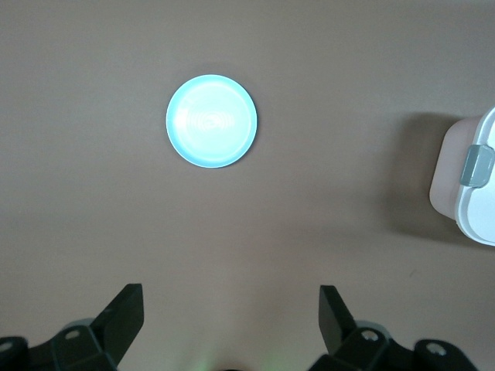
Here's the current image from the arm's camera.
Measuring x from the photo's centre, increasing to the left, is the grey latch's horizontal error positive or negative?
Negative.
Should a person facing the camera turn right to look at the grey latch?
No.
